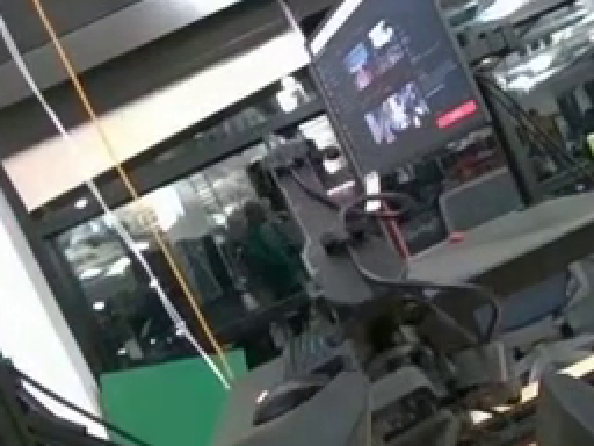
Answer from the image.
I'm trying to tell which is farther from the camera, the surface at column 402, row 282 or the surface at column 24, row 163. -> The surface at column 24, row 163
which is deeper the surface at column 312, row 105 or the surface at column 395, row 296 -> The surface at column 312, row 105
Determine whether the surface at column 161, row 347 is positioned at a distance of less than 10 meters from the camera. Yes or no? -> Yes
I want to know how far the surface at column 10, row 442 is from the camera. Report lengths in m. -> About 0.77 meters
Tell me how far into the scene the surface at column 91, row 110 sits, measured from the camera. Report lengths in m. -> About 3.92 meters
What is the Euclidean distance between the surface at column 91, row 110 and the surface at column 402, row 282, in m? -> About 3.59 meters
